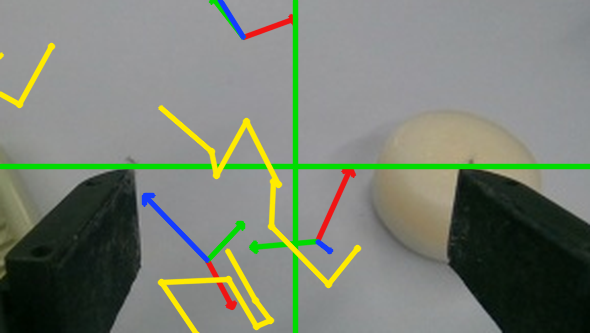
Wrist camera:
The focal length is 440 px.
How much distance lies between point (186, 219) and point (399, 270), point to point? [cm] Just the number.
9.7
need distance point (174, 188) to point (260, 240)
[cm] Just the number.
5.0
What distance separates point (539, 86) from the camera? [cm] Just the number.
28.3
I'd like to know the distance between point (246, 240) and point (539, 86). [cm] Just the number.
20.6
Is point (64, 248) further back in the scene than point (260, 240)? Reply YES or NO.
NO
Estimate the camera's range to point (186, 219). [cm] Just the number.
20.0
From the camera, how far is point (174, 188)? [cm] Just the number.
21.0
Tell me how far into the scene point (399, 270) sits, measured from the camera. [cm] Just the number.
19.6
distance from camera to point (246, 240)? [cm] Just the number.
19.7
